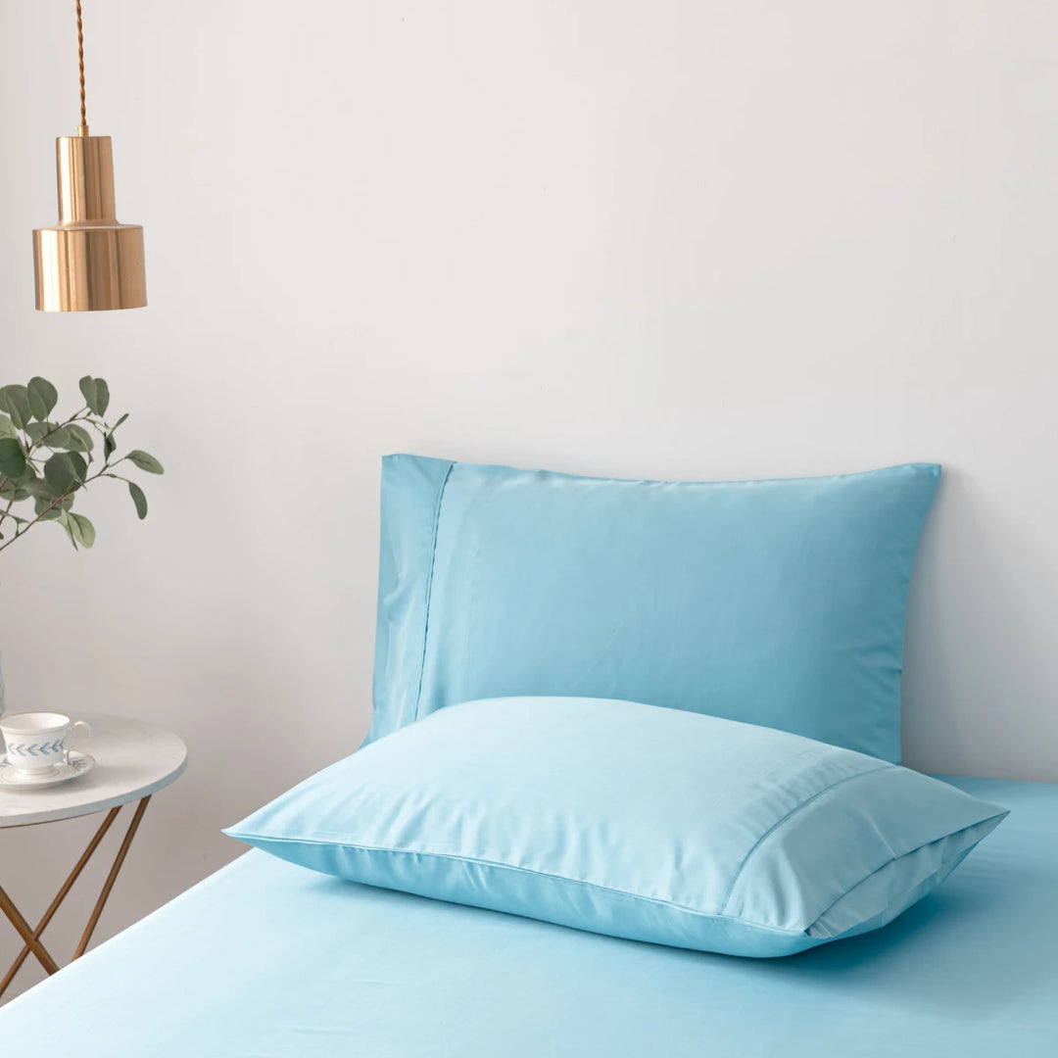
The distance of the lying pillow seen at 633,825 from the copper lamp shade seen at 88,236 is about 0.88 meters.
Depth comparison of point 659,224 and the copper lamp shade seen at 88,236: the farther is point 659,224.
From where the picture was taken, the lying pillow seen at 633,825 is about 2.10 meters away.
